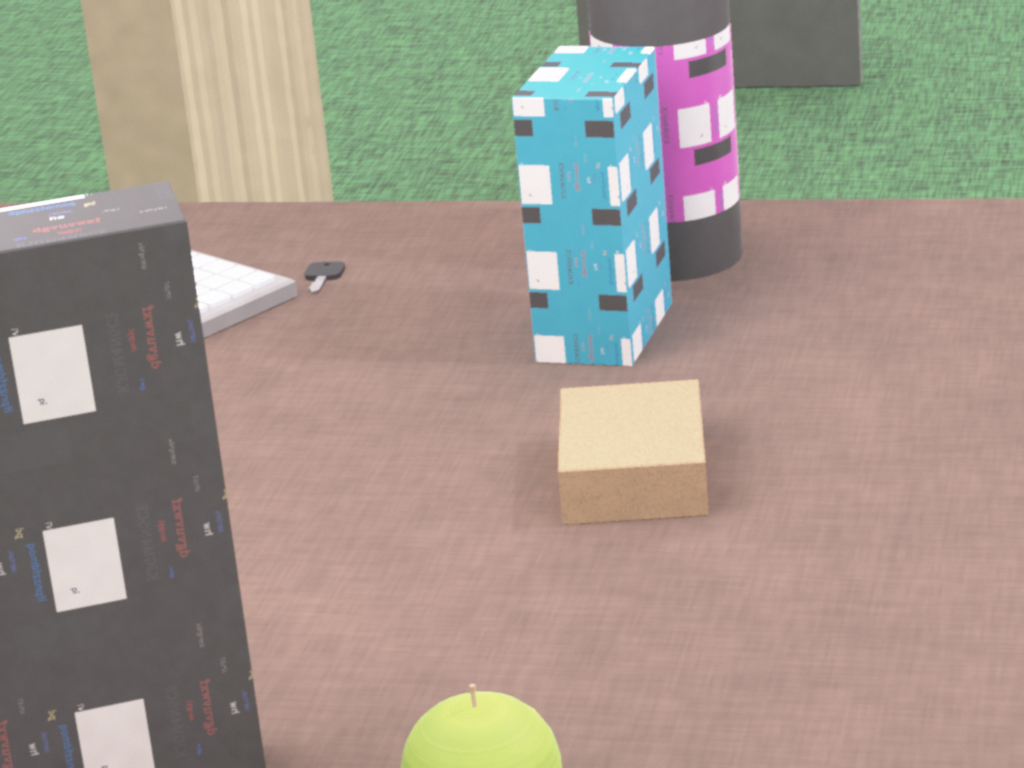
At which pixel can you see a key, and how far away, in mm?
[323,274], 1774 mm

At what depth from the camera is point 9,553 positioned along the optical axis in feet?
3.688

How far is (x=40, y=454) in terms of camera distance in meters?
1.111

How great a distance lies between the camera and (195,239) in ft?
6.124

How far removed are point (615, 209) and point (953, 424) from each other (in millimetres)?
232

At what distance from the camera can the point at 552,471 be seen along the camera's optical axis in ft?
4.865

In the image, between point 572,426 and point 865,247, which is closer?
point 572,426

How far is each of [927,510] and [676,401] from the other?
0.511ft

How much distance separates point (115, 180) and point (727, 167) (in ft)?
6.990

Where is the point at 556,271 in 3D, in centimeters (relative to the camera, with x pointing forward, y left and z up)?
(159.1, -2.6, 6.6)

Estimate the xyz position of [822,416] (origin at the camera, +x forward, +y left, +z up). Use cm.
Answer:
(151.7, -17.4, -1.8)

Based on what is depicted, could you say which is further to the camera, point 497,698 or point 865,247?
point 865,247

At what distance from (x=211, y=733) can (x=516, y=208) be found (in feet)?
2.466

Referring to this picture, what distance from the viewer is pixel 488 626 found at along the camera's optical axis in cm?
133.0

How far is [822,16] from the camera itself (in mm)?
4853

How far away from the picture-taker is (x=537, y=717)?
1.145 meters

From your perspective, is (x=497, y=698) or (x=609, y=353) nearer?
(x=497, y=698)

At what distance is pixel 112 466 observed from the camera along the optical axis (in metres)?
1.121
